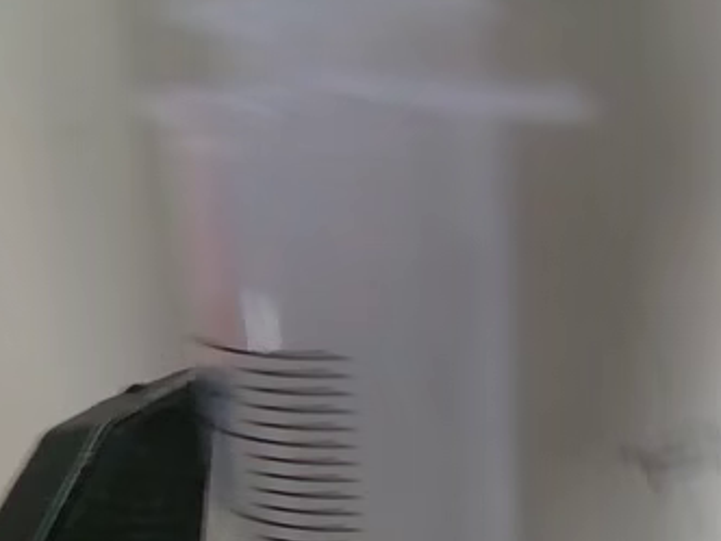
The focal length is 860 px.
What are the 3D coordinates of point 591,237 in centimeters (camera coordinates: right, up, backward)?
(3.0, 0.4, -11.0)

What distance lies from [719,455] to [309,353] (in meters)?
0.058

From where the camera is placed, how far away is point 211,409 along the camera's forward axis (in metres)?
0.096

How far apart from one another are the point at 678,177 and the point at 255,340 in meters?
0.057

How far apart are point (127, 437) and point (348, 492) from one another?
1.08 inches

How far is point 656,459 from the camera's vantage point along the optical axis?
11.5cm

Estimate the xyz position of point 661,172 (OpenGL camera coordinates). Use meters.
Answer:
(0.039, 0.013, -0.108)

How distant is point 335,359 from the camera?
10.3cm

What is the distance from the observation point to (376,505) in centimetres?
9.8

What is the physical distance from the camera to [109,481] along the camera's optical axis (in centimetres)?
7.7

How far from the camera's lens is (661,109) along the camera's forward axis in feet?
0.350

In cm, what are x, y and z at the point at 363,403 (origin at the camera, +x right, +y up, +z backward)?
(0.1, -1.5, -10.0)

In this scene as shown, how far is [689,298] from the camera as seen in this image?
4.34 inches

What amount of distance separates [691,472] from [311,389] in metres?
0.055

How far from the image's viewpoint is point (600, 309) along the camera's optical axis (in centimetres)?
11.2

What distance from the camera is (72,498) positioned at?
7.2cm
